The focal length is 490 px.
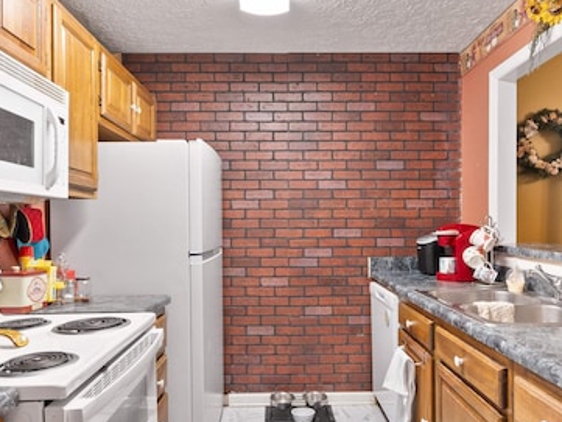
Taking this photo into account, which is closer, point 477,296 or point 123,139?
point 477,296

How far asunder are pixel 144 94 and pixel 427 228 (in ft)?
6.75

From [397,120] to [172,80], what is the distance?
61.4 inches

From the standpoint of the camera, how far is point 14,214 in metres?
2.27

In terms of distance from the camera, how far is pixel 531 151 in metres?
3.30

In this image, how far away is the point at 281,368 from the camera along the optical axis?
329cm

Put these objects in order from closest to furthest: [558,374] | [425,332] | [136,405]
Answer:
1. [558,374]
2. [136,405]
3. [425,332]

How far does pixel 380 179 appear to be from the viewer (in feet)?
10.9

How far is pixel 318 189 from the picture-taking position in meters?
3.32

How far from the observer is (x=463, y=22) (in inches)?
112

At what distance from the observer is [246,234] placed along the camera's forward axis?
3.31 metres

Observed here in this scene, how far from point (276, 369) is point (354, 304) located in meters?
0.69

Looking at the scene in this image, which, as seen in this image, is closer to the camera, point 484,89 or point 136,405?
point 136,405

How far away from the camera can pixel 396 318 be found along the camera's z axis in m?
2.54

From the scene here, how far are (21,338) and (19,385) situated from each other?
43 cm

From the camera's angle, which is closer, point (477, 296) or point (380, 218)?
point (477, 296)

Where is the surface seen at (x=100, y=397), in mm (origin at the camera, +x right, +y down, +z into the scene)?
(-446, 464, 1200)

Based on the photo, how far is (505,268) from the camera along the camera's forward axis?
270 centimetres

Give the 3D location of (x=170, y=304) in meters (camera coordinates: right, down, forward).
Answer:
(-0.55, 0.47, 2.44)

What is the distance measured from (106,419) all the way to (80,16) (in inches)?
90.4

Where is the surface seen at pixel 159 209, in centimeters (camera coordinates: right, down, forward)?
(-60, -1, 244)

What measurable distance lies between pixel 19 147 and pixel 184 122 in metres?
1.80

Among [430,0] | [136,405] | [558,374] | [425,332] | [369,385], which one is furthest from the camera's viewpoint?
[369,385]
